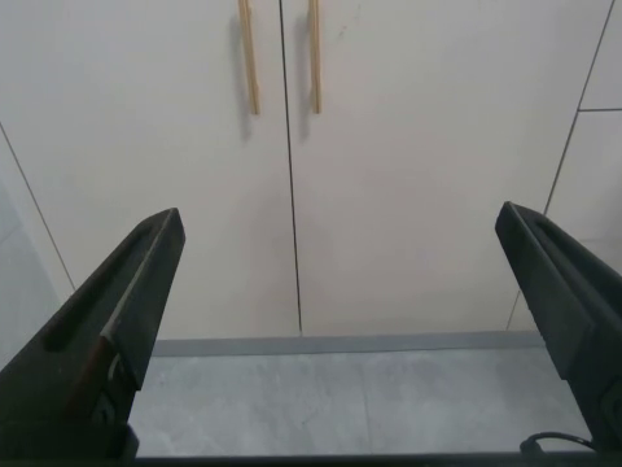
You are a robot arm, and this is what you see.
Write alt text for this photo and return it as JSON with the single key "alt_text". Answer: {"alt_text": "Pale double cabinet doors with gold-toned handles above a grey floor, seen between two dark gripper fingers"}
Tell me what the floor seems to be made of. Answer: Grey stone-look tile
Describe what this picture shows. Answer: Between two dark gripper fingers, a pair of pale cabinet doors with slim gold-toned vertical handles stands above a grey floor.
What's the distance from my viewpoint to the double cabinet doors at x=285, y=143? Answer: About 594 mm
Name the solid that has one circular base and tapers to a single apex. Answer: A cone
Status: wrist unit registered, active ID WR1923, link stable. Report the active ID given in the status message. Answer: The active ID is WR1923.
